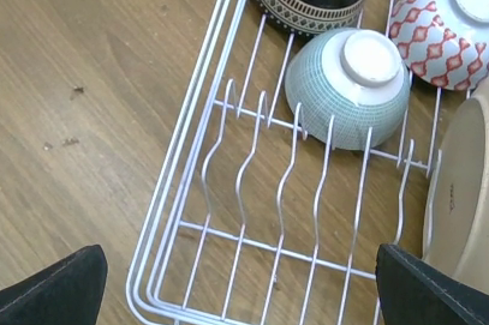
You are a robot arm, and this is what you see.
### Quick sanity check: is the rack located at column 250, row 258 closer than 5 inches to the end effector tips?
no

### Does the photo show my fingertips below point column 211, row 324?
no

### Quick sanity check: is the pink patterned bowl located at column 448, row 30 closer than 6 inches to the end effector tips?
no

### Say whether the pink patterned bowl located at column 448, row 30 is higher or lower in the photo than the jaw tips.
higher

